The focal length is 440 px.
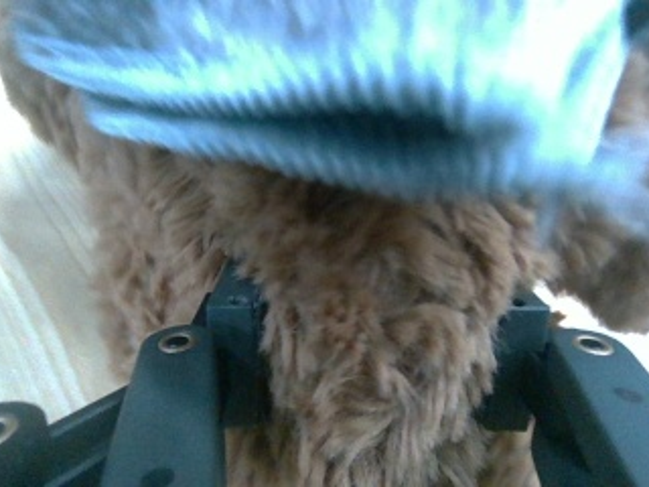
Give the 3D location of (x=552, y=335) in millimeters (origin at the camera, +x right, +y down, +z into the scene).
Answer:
(37, 15, 71)

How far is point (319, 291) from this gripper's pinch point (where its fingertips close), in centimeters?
4.0

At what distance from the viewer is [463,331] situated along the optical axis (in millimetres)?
70

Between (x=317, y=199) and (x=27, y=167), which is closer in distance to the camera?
(x=317, y=199)

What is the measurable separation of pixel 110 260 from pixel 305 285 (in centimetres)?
5.0

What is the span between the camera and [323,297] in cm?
7.3

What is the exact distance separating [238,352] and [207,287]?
1.8 centimetres

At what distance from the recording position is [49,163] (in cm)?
21.6

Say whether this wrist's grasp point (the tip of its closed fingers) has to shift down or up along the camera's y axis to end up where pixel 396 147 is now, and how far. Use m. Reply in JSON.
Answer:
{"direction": "up", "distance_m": 0.022}

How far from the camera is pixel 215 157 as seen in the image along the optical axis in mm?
85

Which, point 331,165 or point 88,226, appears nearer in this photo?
point 331,165

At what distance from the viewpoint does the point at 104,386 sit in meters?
0.134

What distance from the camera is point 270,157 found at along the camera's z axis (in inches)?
3.07

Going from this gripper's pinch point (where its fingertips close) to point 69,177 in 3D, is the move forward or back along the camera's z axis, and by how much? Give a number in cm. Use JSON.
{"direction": "forward", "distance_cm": 9.7}

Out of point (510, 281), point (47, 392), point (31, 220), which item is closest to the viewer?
point (510, 281)

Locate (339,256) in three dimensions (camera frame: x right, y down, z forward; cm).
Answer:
(0.2, 0.2, 7.3)

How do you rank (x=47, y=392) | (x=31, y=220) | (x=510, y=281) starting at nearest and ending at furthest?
1. (x=510, y=281)
2. (x=47, y=392)
3. (x=31, y=220)

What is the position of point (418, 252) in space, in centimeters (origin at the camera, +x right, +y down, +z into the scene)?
(1.5, 0.1, 7.1)

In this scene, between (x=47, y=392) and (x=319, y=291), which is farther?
(x=47, y=392)

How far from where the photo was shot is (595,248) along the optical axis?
86 mm

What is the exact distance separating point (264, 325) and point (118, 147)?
0.054 metres

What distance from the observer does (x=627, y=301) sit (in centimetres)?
9.0

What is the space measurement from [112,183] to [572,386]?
0.312 ft

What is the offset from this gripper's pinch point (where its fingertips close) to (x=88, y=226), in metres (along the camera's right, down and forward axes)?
(-0.109, -0.014, 0.074)

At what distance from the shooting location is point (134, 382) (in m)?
0.061
